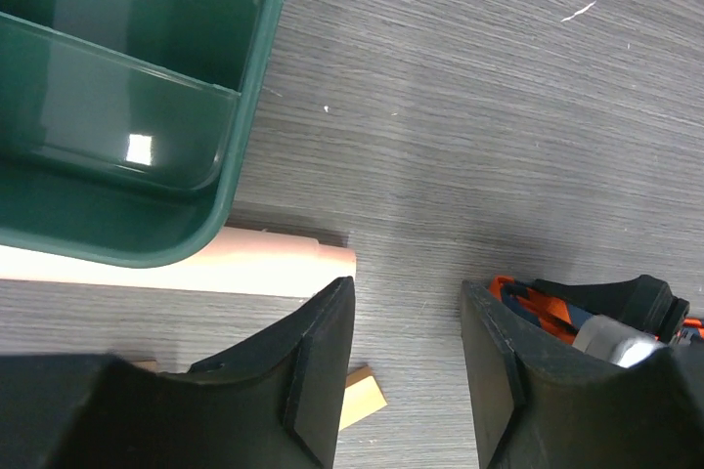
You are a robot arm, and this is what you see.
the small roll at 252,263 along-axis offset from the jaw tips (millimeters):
38
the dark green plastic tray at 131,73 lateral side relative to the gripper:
left
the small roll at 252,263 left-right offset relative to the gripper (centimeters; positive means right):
-7.3
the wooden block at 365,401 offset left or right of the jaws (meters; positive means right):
-0.026
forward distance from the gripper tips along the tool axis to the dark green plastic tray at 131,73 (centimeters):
9.9
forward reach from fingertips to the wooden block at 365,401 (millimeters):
6
